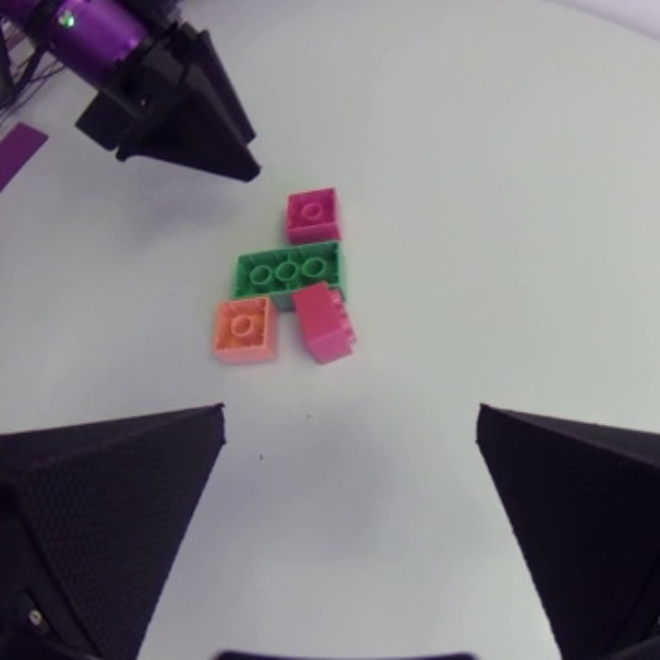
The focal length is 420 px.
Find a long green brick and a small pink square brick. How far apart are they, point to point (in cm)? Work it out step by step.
Long green brick: pixel (275, 272), depth ≈ 25.5 cm
Small pink square brick: pixel (312, 208), depth ≈ 26.0 cm
Gap across the image ≈ 4.7 cm
Depth gap = 26.0 - 25.5 = 0.5 cm
Distance = √(gap across the image² + depth gap²) = √(4.7² + 0.5²) = 4.7 cm
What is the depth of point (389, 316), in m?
0.236
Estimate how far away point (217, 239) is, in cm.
28.7
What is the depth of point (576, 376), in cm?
20.1
